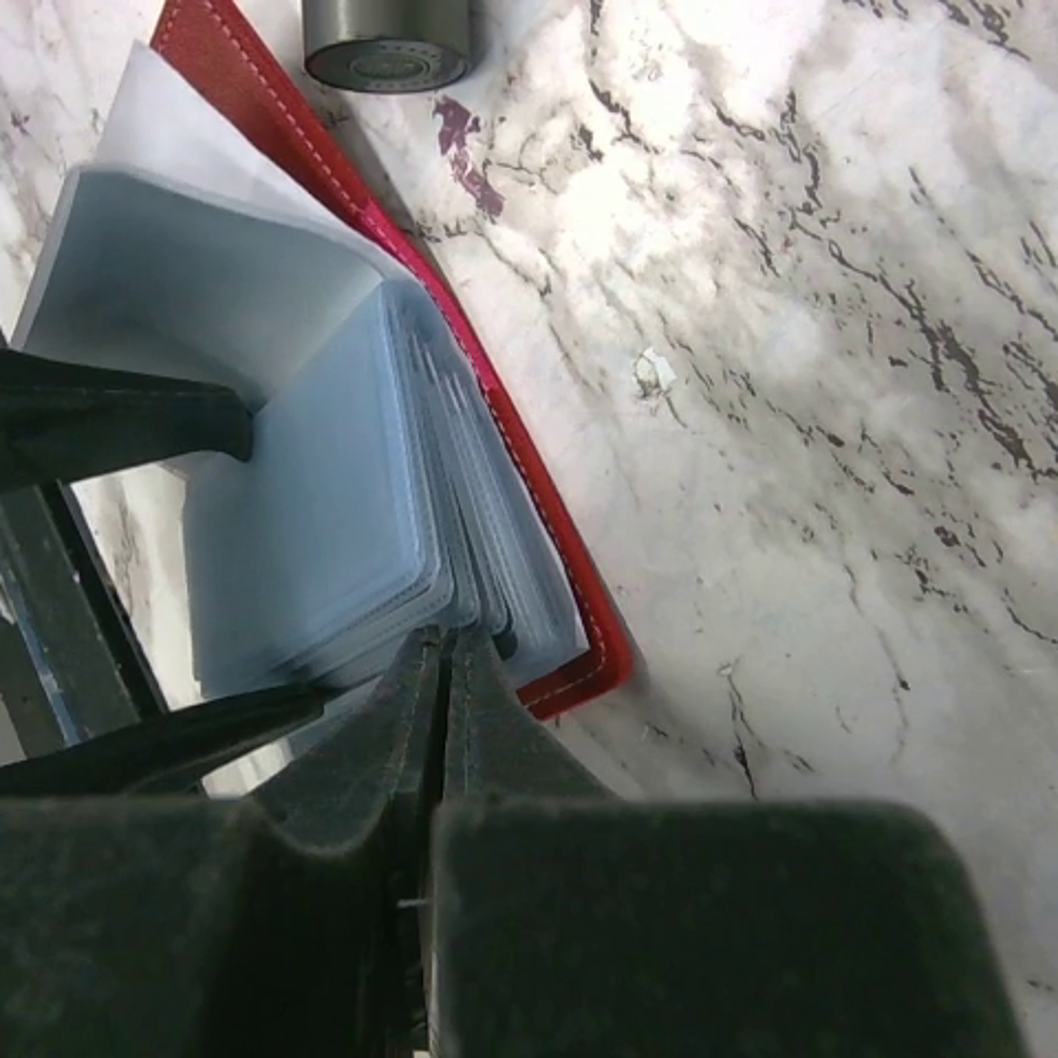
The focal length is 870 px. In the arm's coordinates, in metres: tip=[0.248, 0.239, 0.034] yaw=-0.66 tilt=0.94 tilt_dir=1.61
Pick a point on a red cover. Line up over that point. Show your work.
Red cover: at (203, 38)
Where the gripper would land: (540, 618)
Gap right in the image: about -0.070 m
Gap up in the image: about 0.114 m
Image right, in the arm's axes = (cos(yaw), sin(yaw)) = (cos(-0.66), sin(-0.66)) = (0.790, -0.613)
Image up, in the arm's axes = (-sin(yaw), cos(yaw)) = (0.613, 0.790)
Move = gap right * image right + gap up * image up = -0.070 * (0.790, -0.613) + 0.114 * (0.613, 0.790) = (0.015, 0.133) m
New position = tip + move = (0.248, 0.239) + (0.015, 0.133) = (0.263, 0.372) m
Distance to move = sqrt(0.015^2 + 0.133^2) = 0.134 m
Lined up already (within 0.02 m)? 0.134 >= 0.02, so no
